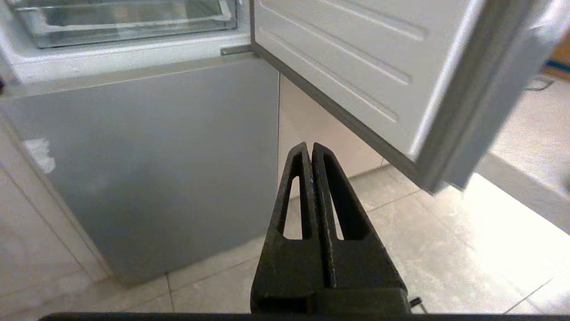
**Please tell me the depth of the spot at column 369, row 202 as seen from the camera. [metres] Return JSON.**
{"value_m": 1.43}

